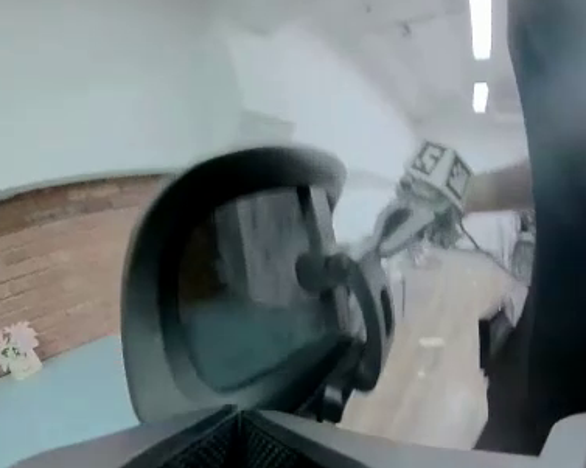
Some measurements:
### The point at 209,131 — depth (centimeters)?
Approximately 117.1 centimeters.

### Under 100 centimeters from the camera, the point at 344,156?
No.

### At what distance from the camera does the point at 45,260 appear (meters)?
Approximately 0.623 meters.

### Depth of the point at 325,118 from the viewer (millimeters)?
Approximately 2095 millimeters.

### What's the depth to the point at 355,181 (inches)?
Approximately 98.8 inches.

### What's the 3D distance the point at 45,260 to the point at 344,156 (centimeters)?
Approximately 238.9 centimeters.

